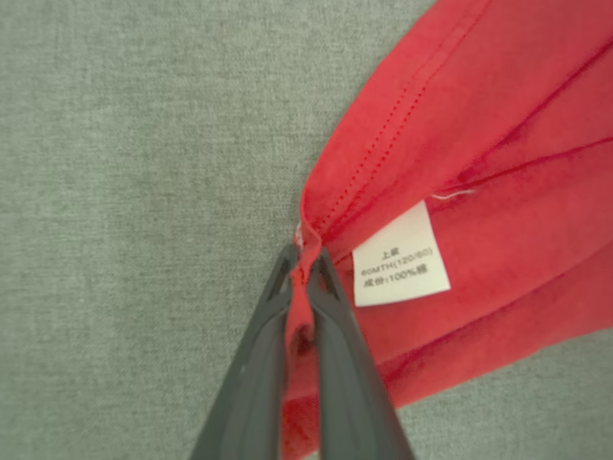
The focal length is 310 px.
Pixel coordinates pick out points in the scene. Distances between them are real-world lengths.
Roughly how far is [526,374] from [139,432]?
0.130 meters

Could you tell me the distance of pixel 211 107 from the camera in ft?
0.310

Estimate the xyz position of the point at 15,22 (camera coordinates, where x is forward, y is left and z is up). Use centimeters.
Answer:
(9.0, 9.4, 6.7)

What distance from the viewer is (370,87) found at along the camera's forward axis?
10.0 centimetres

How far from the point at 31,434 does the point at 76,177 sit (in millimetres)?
82

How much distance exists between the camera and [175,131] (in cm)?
9.3

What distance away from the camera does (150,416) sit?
9.5 cm

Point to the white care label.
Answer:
(401, 253)

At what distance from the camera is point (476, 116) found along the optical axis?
98 millimetres

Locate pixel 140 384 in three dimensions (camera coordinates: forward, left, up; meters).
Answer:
(0.094, 0.051, -0.048)

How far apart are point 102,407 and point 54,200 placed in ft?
0.214

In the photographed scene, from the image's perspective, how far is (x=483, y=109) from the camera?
0.323 feet

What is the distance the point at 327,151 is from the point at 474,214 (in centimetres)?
4.9

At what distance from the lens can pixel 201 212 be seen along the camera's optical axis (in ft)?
0.309

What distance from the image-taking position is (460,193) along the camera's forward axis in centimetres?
9.9
